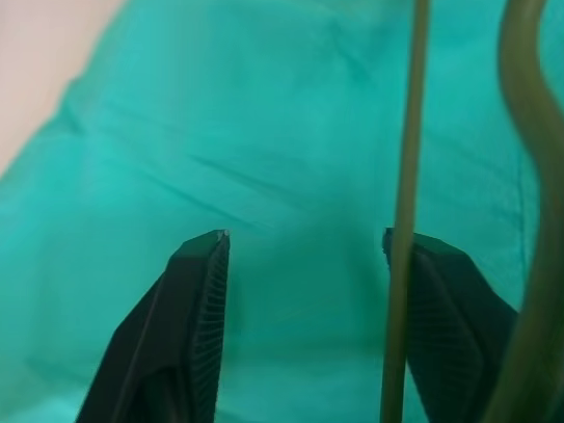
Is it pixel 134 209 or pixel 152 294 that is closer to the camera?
pixel 152 294

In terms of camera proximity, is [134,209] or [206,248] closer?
[206,248]

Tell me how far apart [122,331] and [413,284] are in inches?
2.19

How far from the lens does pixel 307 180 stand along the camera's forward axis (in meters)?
0.12

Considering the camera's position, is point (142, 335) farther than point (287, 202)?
No

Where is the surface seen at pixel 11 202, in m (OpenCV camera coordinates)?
(-0.106, -0.004, 0.157)

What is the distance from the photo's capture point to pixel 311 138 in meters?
0.13

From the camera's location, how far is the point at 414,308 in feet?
0.27

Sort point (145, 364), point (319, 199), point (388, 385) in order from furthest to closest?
point (319, 199) → point (388, 385) → point (145, 364)

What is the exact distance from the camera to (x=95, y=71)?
0.16 metres

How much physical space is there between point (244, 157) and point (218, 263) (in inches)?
2.04

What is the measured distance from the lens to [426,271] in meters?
0.08

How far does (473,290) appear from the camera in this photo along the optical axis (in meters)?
0.07

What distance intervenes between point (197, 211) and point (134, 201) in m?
0.03

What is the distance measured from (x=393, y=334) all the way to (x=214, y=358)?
0.122ft

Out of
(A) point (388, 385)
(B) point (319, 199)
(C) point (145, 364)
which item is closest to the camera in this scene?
(C) point (145, 364)

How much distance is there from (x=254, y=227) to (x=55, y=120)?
10.2 centimetres

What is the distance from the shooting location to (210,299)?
0.08 metres

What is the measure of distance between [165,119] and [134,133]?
0.043 feet

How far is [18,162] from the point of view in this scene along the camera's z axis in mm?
165

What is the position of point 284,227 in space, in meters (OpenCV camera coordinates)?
(0.001, 0.005, 0.119)

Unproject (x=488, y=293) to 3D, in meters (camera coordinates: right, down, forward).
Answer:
(0.035, 0.014, 0.070)

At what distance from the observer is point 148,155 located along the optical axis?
0.464 ft
